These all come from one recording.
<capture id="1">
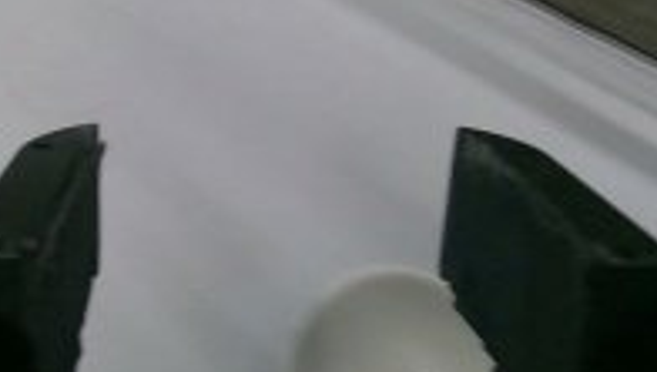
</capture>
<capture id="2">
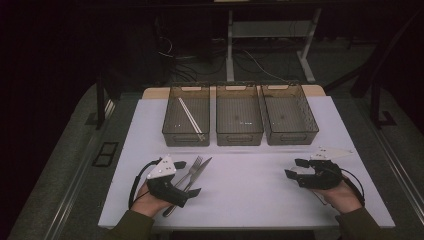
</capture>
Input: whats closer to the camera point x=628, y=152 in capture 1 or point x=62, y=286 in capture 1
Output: point x=62, y=286 in capture 1
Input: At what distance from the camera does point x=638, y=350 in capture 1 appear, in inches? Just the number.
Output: 3.0
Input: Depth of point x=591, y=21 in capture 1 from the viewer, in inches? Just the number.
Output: 7.8
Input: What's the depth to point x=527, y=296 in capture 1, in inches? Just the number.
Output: 3.4
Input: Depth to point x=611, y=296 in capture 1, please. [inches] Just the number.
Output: 2.9
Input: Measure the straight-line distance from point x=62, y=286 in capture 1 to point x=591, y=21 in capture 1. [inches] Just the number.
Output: 6.5
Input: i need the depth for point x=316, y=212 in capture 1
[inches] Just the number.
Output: 6.7
